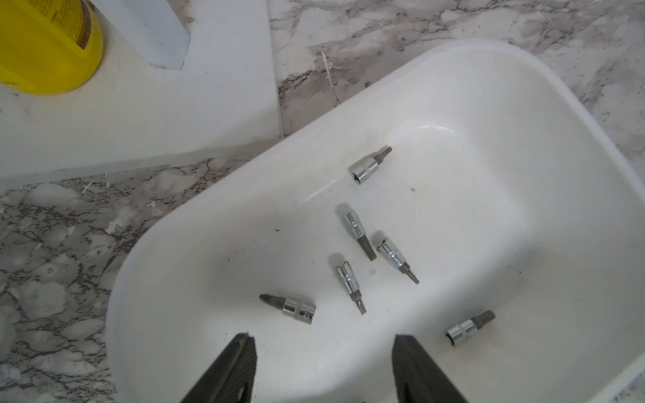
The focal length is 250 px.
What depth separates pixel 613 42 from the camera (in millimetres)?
209

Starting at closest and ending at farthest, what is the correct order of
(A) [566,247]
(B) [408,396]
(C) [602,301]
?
(B) [408,396] < (C) [602,301] < (A) [566,247]

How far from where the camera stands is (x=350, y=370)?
165 mm

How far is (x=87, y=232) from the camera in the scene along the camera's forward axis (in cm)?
17.8

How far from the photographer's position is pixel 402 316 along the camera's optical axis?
0.561ft

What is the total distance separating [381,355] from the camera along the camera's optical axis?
0.17 meters

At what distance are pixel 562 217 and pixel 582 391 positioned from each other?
92mm

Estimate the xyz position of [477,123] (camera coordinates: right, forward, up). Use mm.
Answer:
(110, 180, 52)

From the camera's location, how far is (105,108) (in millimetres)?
175

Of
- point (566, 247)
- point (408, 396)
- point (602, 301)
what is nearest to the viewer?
point (408, 396)

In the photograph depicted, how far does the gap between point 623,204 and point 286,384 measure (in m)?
0.21

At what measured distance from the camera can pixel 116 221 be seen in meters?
0.18

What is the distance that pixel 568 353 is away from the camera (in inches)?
5.09

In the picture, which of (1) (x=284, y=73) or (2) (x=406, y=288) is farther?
(1) (x=284, y=73)

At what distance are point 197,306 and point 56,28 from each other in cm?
17.4

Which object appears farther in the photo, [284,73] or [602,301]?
[284,73]

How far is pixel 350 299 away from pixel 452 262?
0.08 m

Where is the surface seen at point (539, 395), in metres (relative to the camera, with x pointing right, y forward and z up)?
(0.103, 0.119, -0.086)

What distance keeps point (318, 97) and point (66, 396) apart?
0.25 meters

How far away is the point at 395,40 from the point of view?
0.21 metres

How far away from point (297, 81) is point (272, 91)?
0.03 meters

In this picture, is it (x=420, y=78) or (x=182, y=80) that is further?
(x=182, y=80)

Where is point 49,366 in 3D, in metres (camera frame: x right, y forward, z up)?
(-0.178, 0.164, -0.100)
